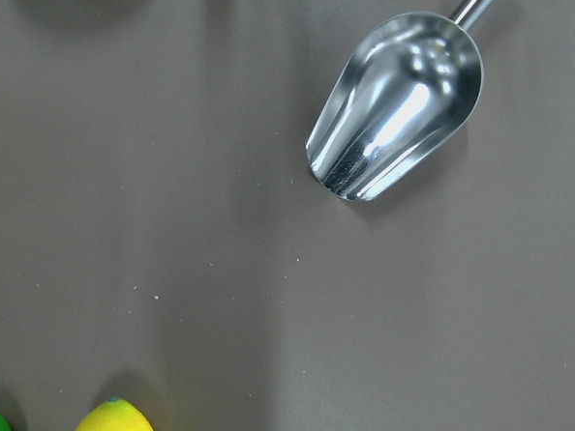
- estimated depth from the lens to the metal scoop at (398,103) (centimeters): 33.8
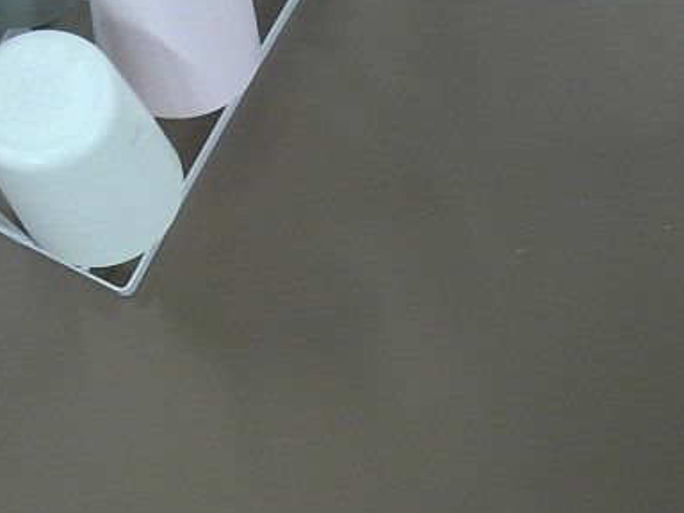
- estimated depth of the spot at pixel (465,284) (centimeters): 45.2
